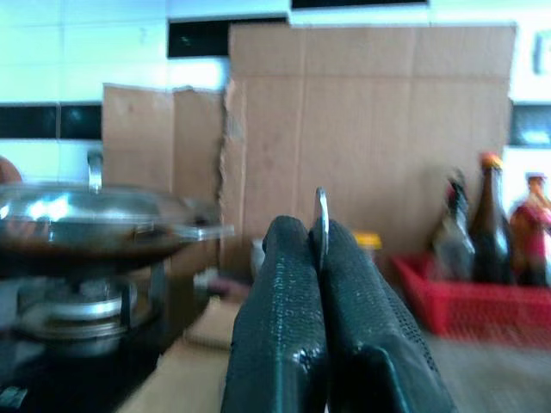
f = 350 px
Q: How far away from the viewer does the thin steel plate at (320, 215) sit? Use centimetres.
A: 8.6
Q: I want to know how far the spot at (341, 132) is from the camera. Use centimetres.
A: 70.1
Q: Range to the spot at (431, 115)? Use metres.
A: 0.675
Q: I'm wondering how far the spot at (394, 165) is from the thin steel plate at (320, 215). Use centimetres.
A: 64.7
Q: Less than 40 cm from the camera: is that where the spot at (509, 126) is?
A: nope
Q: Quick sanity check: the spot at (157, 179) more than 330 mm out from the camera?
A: yep
